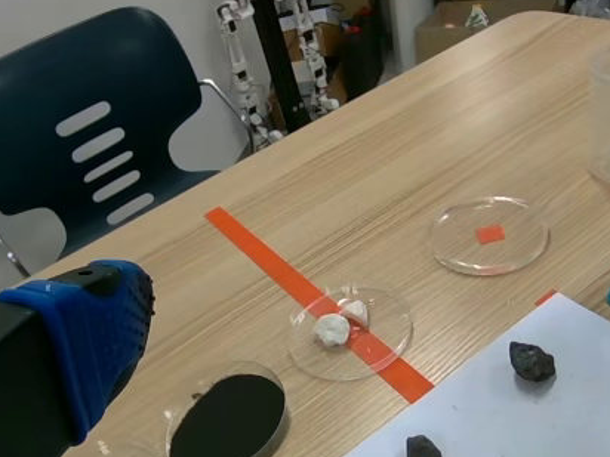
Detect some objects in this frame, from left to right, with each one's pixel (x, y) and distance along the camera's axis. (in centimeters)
cardboard box: [329, 36]; 223.8 cm
white stone: [330, 330]; 41.2 cm
white stone: [356, 311]; 42.4 cm
clear petri dish: [369, 351]; 40.6 cm
clear petri dish: [486, 235]; 46.7 cm
black rock: [530, 363]; 34.7 cm

